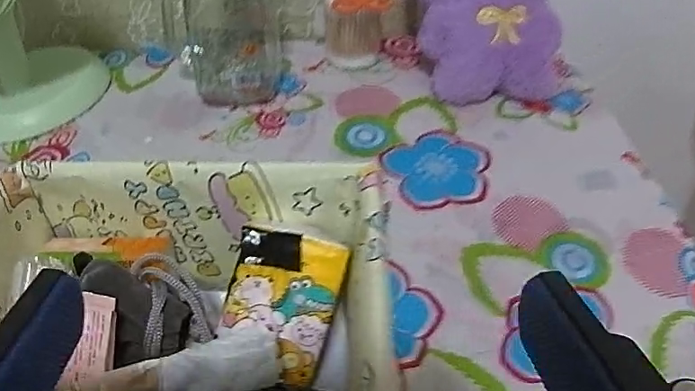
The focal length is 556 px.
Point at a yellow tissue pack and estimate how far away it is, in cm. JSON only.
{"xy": [287, 297], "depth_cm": 24.2}
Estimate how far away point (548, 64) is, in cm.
46.2
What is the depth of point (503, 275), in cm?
31.1
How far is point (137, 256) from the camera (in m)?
0.26
